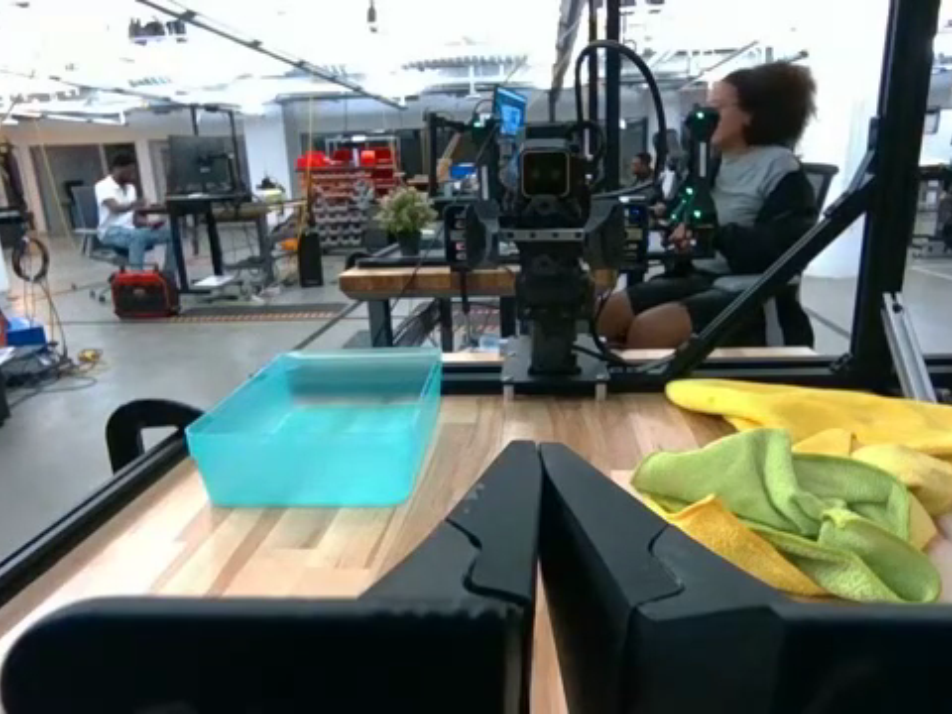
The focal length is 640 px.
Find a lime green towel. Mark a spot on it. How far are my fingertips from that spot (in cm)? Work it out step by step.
Where the fingertips would meet: at (548, 476), depth ≈ 11.0 cm
Lime green towel: at (822, 504), depth ≈ 41.7 cm
Ahead = object depth - fingertip depth = 41.7 - 11.0 = 30.7 cm
Right of the fingertips ≈ 20.8 cm
Down from the fingertips ≈ 7.3 cm
Distance = √(ahead² + right² + down²) = √(30.7² + 20.8² + 7.3²) = 37.8 cm
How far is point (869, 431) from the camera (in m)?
0.570
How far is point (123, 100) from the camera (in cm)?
472.7
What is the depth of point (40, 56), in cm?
453.8
